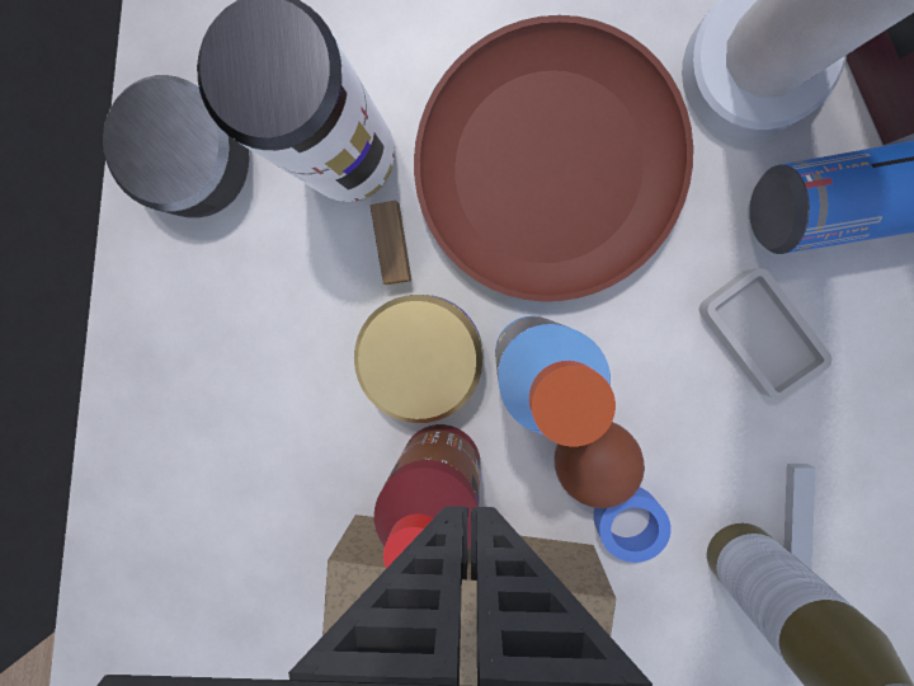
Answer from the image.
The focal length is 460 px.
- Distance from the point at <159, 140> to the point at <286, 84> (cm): 15.0
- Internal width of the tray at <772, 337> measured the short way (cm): 3.6
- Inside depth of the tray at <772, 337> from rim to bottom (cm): 0.8
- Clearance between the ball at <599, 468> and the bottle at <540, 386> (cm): 2.6
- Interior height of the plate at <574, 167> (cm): 1.4
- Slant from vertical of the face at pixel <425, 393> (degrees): 90
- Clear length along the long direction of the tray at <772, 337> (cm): 7.2
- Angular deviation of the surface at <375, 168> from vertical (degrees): 0
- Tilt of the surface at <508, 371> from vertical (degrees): 21
